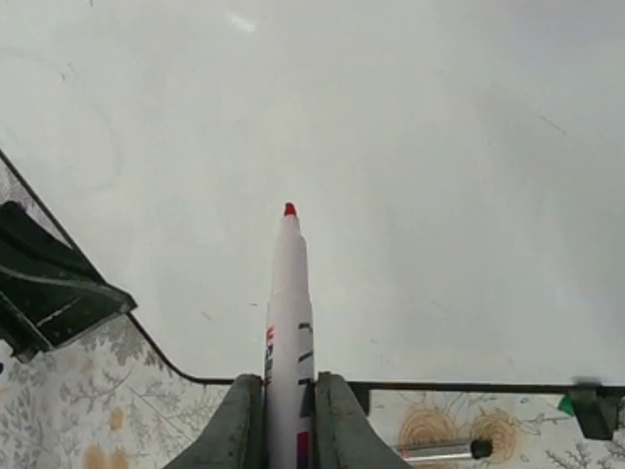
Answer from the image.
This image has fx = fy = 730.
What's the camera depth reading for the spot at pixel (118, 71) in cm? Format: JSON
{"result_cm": 34.7}

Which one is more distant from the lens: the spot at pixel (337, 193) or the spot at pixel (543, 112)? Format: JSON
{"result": "spot at pixel (337, 193)"}

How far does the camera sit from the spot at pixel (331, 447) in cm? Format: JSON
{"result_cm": 9.7}

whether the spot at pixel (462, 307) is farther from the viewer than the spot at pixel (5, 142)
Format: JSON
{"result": false}

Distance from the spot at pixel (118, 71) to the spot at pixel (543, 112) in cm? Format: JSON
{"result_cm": 19.3}

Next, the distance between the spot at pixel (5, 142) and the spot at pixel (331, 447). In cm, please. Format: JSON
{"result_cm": 38.8}

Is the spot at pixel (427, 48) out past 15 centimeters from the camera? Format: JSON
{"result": true}

